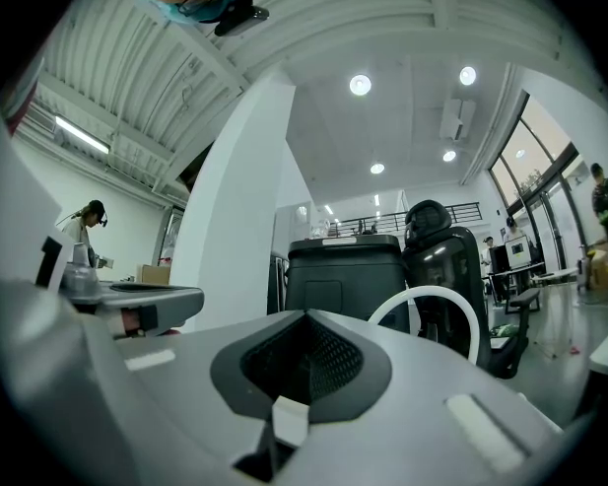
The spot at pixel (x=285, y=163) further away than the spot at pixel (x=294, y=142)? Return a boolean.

False

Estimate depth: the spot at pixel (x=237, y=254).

0.41 meters.

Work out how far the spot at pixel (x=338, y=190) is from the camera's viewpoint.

6.28 meters.

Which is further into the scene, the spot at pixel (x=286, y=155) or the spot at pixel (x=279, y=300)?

The spot at pixel (x=286, y=155).

